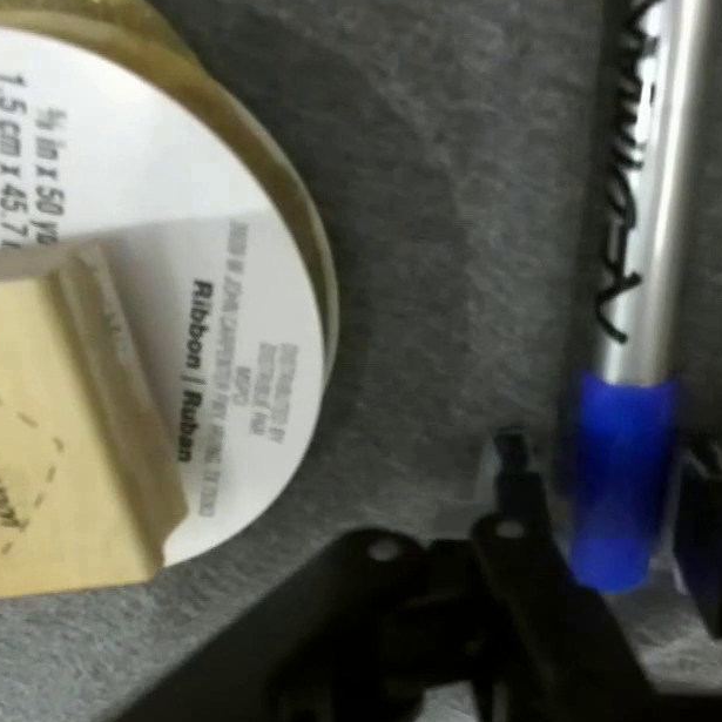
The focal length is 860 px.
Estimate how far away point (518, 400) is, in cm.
16.9
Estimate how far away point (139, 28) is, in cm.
13.7
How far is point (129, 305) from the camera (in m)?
0.14
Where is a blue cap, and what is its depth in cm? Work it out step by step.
Position in the image: (623, 443)
Edge pixels: (574, 480), (665, 489)
Apparent size = √((665 − 574)² + (489 − 480)²) = 91 px
Physical size ≈ 1.8 cm
Distance = focal length × physical size / apparent size = 860 × 1.8 / 91 = 17.0 cm
